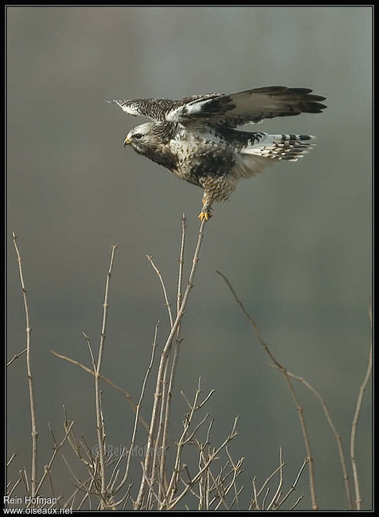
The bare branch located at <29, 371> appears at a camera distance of two hundred twelve centimetres.
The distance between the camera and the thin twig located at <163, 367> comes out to two hundred fourteen centimetres.
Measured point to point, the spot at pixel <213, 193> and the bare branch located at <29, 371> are ninety-four centimetres apart.
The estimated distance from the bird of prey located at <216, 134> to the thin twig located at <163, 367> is ninety-two centimetres.
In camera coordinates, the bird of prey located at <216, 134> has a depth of two hundred eighty centimetres.
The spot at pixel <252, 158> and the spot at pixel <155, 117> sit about thirty-four centimetres from each other.
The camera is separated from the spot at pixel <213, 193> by two hundred eighty centimetres.
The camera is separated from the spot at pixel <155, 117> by two hundred eighty-nine centimetres.
